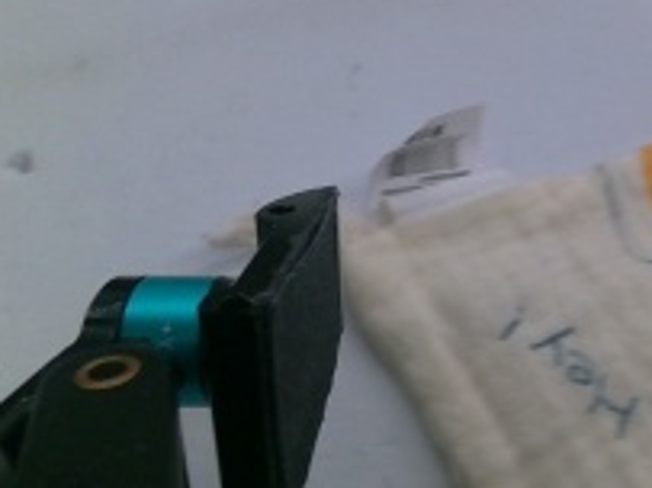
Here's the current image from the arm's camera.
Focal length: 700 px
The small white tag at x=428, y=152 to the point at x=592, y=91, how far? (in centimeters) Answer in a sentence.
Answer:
From the small white tag at x=428, y=152 to the point at x=592, y=91 it is 5.5 centimetres.
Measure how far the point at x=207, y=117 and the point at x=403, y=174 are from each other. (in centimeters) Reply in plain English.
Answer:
Straight-line distance, the point at x=207, y=117 to the point at x=403, y=174: 5.1 centimetres.
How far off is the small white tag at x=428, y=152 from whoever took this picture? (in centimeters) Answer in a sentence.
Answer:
The small white tag at x=428, y=152 sits 17.5 centimetres from the camera.
